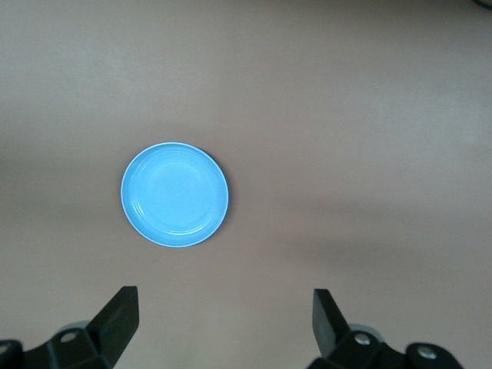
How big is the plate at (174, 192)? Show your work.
True size ≈ 19.8 cm
Edges: (121, 194), (227, 194)
Size in the image = 227 - 121 = 106 px
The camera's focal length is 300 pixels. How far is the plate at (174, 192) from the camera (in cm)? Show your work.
Distance from the camera = focal length * true size / size in the image = 300 * 19.8 / 106 = 56.0 cm
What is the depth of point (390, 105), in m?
0.53
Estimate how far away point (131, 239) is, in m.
0.58
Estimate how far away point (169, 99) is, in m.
0.53
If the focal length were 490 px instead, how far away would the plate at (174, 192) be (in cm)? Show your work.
Distance from the camera = focal length * true size / size in the image = 490 * 19.8 / 106 = 91.5 cm
